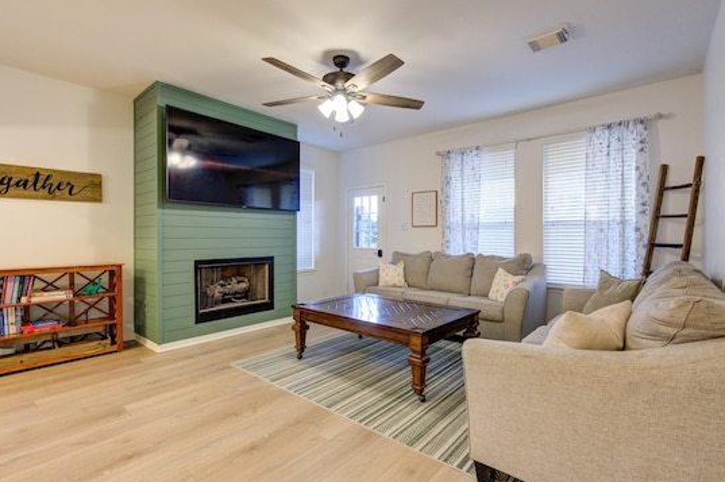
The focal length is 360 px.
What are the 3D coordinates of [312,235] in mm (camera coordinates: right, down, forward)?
(-816, -93, 5921)

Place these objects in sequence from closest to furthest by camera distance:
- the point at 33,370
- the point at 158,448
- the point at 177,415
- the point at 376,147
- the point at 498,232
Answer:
the point at 158,448
the point at 177,415
the point at 33,370
the point at 498,232
the point at 376,147

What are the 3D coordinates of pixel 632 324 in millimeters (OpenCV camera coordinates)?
(1184, 366, 1534)

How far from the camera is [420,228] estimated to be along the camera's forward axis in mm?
5247

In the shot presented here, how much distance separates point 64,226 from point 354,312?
3.02m

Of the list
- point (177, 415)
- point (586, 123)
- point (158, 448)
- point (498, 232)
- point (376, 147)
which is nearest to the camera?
point (158, 448)

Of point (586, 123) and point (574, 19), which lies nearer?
point (574, 19)

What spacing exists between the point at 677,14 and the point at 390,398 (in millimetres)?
3287

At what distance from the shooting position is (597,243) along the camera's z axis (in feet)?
12.1

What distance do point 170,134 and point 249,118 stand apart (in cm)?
102

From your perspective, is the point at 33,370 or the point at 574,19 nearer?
the point at 574,19

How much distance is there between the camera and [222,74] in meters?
3.36

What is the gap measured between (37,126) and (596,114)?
18.3 feet

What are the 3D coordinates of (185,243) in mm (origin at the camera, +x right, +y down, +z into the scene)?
(-1882, 27, 3862)

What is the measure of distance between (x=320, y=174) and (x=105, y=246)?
321cm

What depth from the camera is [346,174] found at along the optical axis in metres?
6.23

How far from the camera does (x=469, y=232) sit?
4690 millimetres

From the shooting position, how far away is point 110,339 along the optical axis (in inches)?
144

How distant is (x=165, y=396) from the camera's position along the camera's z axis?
2664 mm

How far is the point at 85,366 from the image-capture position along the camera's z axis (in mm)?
3265

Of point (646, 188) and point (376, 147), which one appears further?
point (376, 147)

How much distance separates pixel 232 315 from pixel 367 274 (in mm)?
1765

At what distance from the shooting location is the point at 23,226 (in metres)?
3.38
